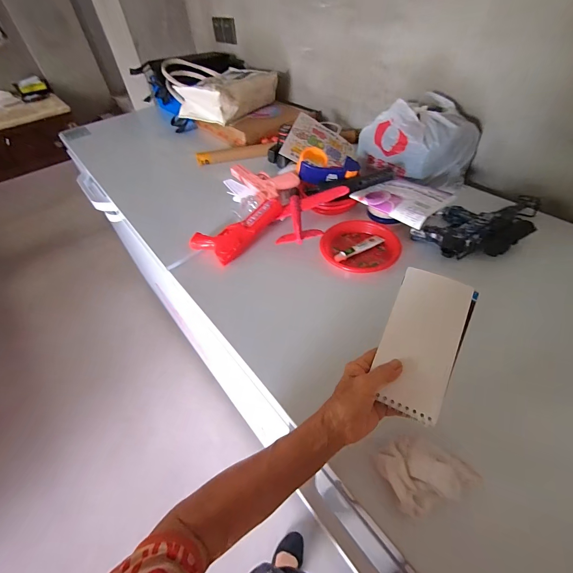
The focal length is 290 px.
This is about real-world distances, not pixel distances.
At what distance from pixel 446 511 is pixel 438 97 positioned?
90.7 cm

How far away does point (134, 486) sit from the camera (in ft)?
4.79

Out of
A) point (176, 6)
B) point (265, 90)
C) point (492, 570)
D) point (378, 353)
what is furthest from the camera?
point (176, 6)

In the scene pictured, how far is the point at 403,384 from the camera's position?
0.34 metres

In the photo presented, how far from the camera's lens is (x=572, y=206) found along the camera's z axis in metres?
0.67

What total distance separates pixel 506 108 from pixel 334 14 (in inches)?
24.02

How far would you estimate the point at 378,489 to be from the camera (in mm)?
355

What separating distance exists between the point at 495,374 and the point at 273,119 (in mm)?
928

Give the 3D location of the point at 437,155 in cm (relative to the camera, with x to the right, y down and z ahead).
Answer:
(33.5, -29.1, 65.4)

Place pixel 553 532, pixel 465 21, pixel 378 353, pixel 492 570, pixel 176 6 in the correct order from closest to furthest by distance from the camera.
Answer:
1. pixel 378 353
2. pixel 553 532
3. pixel 492 570
4. pixel 465 21
5. pixel 176 6

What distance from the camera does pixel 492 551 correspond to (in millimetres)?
449

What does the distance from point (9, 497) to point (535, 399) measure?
1.88 meters

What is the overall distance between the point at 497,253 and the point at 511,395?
254 millimetres

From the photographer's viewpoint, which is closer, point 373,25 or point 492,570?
point 492,570

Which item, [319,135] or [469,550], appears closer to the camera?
[469,550]

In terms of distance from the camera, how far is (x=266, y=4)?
4.177 ft

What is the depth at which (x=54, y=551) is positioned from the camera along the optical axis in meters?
1.26

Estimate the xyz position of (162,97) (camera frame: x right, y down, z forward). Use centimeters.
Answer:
(-53.0, -80.8, 125.8)

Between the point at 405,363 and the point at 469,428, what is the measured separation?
31.4cm

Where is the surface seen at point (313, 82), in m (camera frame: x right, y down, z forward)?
(0.097, -0.747, 1.079)

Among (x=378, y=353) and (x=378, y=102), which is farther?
(x=378, y=102)

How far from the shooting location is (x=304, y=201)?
2.286ft

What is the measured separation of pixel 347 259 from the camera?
62.6 cm
